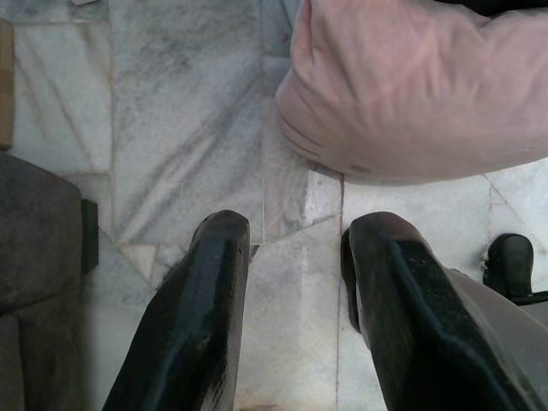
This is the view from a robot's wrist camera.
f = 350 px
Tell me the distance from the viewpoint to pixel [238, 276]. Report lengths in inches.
~2.9 in
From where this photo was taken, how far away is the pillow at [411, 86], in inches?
~12.9 in
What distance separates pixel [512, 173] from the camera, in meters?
~0.620 m
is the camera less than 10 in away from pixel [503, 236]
no
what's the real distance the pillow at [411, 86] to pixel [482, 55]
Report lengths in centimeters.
~6.8 cm
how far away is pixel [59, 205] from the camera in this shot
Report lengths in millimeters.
~520 mm
